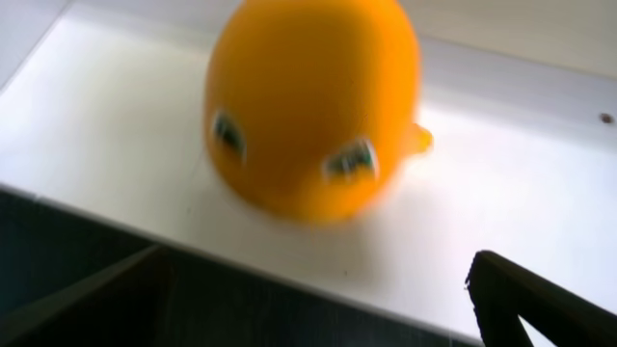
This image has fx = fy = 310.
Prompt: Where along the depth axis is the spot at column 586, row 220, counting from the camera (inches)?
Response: 7.4 in or so.

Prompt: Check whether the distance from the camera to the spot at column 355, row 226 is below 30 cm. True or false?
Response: True

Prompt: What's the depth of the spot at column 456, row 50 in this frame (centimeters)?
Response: About 24.0 cm from the camera.

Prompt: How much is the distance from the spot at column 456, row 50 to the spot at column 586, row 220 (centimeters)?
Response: ~14.4 cm

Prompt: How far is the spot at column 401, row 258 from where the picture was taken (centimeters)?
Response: 18.0 cm.

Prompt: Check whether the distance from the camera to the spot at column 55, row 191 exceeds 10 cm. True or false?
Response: True

